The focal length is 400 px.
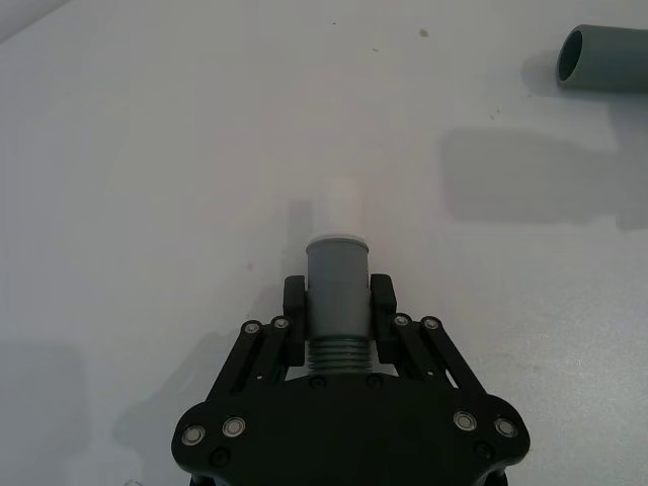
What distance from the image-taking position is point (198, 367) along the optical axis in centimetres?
17.1

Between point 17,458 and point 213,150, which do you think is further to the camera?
point 213,150

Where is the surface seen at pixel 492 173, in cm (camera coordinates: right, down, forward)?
(9.2, -3.9, 21.5)

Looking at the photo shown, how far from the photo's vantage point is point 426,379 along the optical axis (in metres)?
0.13

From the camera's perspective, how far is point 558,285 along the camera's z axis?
19.5 cm

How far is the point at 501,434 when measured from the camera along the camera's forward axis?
0.10m

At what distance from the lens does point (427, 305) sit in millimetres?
181

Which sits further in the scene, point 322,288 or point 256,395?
point 322,288

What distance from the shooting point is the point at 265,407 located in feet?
0.37

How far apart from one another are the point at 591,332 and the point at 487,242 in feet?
0.21

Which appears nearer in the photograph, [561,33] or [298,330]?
[298,330]

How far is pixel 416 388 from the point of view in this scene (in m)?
0.12

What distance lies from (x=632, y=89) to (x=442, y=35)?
0.12 meters

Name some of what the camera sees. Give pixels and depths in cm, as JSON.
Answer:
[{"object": "short hose", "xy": [338, 265], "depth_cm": 16.6}]

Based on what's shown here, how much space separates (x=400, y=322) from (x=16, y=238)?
0.17 meters

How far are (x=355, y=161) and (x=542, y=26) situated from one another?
0.18 metres

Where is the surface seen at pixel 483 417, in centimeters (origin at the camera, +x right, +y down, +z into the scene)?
(4.4, 4.7, 10.8)

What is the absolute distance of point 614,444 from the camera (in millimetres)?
170
